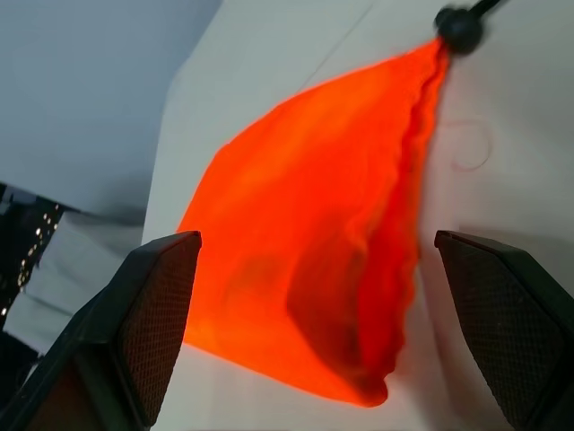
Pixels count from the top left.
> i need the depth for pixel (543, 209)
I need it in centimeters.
About 9.3 centimeters.
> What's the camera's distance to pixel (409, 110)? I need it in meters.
About 0.134 meters.
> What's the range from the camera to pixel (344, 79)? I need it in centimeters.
About 16.8 centimeters.
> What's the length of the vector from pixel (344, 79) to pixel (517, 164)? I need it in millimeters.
About 92 millimeters.
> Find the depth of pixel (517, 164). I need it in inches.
About 4.0 inches.
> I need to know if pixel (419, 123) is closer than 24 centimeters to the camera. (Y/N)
Y.
